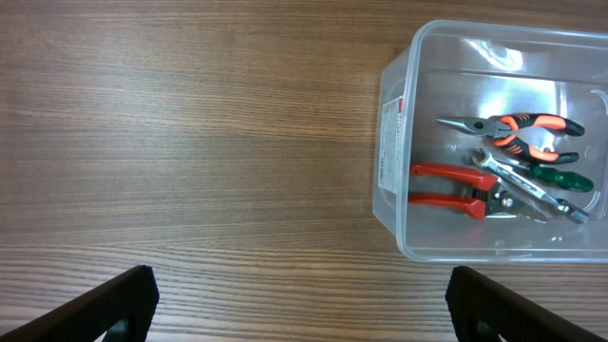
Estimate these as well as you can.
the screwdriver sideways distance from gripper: 29.4 centimetres right
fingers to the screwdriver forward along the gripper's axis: 23.4 centimetres
